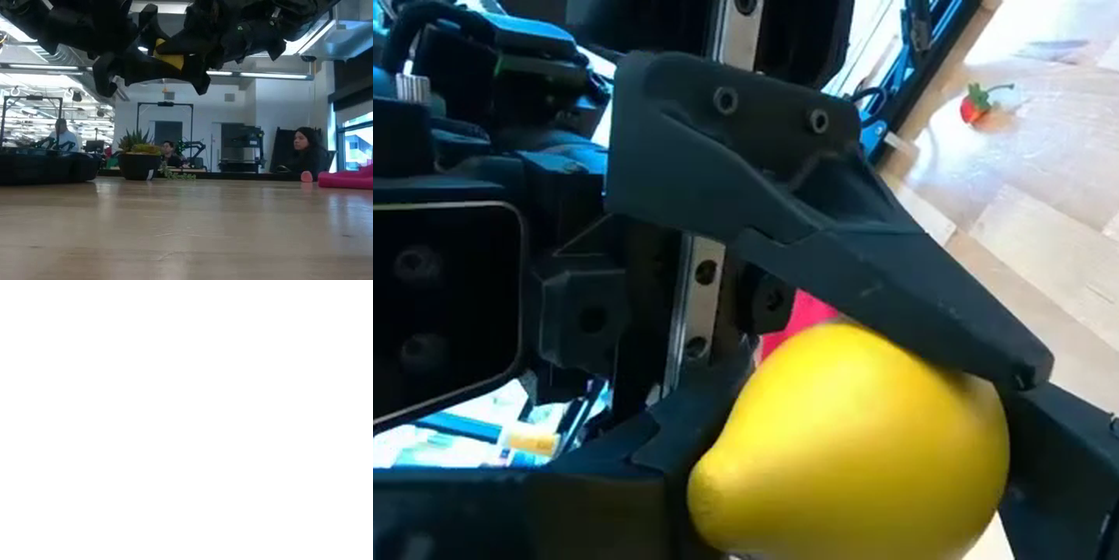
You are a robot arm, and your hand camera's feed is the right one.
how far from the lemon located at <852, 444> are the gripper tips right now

The gap is 4.2 centimeters.

